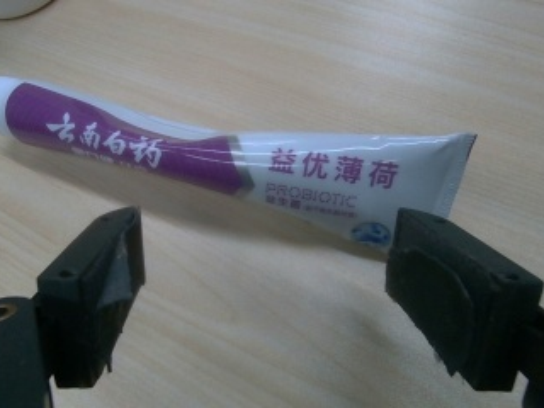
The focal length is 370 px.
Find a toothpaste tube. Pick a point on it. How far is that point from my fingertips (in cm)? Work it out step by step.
Where the fingertips would meet: pixel (261, 225), depth ~ 11.2 cm
Toothpaste tube: pixel (339, 179), depth ~ 11.7 cm
Forward = object depth - fingertip depth = 11.7 - 11.2 = 0.5 cm
Right of the fingertips ~ 2.5 cm
Down from the fingertips ~ -1.4 cm
Distance = sqrt(forward**2 + right**2 + down**2) = sqrt(0.5**2 + 2.5**2 + (-1.4)**2) = 2.9 cm
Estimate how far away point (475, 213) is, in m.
0.14
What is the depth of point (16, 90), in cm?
15.4
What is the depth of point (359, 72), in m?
0.17
